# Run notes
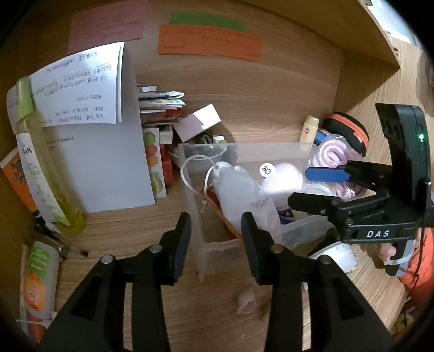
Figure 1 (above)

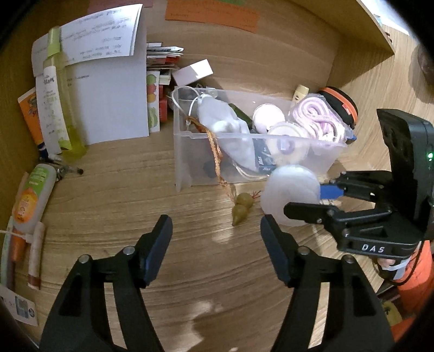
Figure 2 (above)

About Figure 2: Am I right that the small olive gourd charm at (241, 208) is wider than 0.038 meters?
No
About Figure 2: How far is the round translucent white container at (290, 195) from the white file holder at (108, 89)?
0.280 meters
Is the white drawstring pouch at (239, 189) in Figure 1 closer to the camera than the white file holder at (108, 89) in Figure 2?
Yes
